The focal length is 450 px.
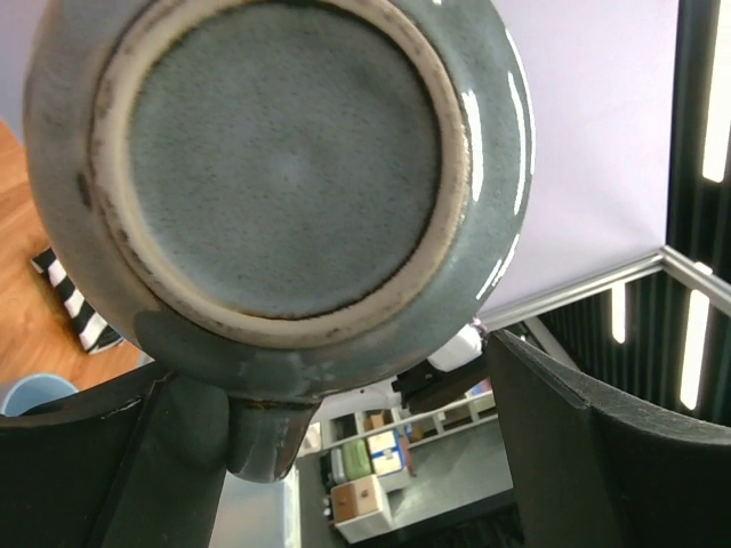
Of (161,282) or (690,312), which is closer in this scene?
(161,282)

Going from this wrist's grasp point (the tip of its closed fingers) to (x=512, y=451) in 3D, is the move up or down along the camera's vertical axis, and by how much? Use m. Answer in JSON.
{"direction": "down", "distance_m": 0.028}

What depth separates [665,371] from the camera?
3024 millimetres

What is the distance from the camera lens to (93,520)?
6.8 cm

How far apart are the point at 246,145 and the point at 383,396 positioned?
1.542 feet

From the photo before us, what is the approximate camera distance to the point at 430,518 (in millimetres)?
3857

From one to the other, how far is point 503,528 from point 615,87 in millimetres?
3901

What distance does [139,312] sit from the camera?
68 millimetres

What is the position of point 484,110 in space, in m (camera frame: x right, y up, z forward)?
(0.017, 0.025, 0.066)

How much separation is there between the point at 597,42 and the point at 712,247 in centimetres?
202.8

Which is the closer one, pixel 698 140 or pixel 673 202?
pixel 698 140

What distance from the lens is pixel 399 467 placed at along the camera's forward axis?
3.973 metres

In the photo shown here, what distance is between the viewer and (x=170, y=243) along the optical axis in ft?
0.209

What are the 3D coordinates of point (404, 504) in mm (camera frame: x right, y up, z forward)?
(292, -2044, 4006)

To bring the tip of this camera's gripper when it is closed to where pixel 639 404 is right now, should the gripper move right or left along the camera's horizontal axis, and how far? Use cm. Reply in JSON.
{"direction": "right", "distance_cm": 5.1}

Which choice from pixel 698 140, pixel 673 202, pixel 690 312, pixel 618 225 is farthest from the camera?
pixel 690 312

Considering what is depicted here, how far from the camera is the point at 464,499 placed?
3.939m

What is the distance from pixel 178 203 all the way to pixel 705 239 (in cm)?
272.4

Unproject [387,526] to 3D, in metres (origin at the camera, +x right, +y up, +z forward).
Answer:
(0.132, -2.162, 3.843)

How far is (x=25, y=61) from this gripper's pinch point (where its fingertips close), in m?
0.674

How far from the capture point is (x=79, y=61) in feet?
0.193

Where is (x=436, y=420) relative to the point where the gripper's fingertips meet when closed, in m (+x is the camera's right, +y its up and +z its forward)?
(0.635, -1.389, 4.241)

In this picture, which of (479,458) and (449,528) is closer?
(449,528)

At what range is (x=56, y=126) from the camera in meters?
0.061

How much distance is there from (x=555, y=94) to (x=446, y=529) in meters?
3.954

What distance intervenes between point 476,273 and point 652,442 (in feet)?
0.114

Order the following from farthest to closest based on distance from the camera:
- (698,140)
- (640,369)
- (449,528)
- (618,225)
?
1. (449,528)
2. (640,369)
3. (698,140)
4. (618,225)
